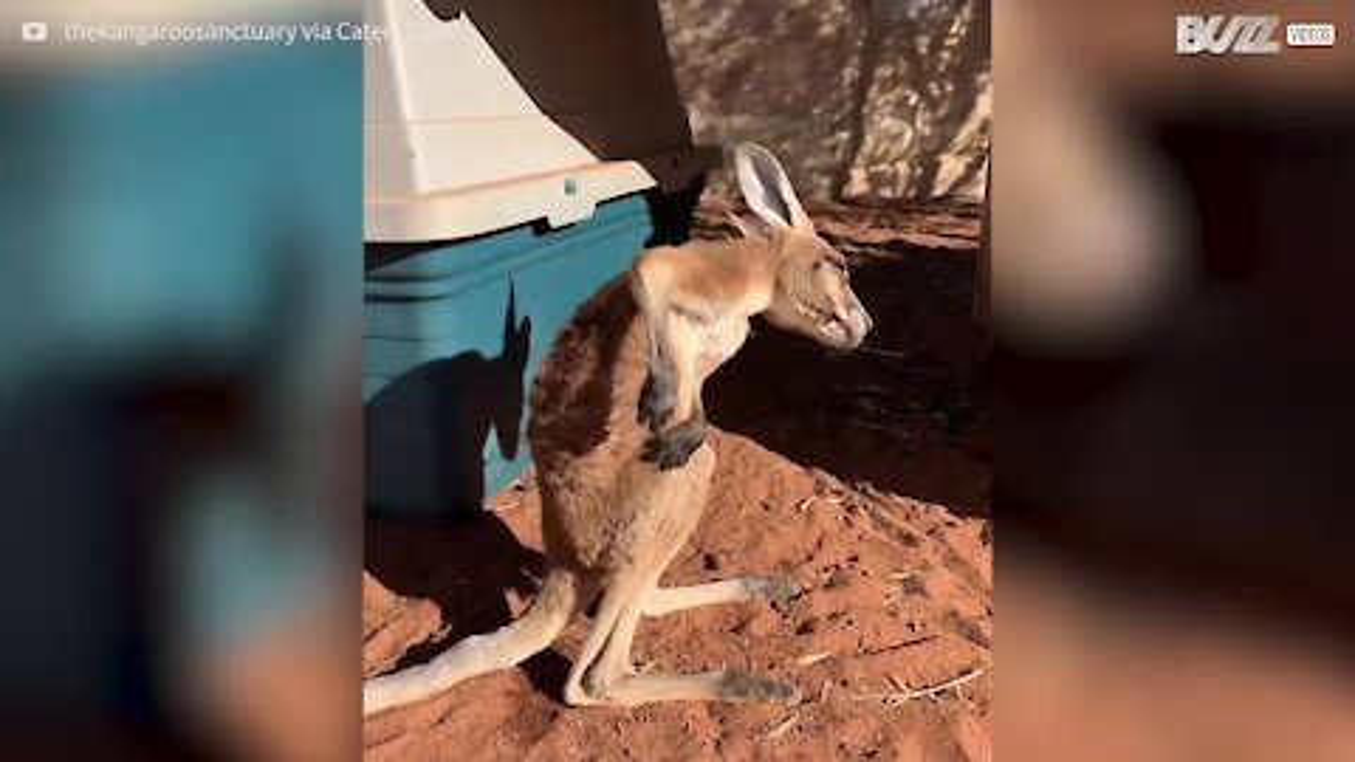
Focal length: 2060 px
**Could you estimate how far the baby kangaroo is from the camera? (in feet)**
7.0 feet

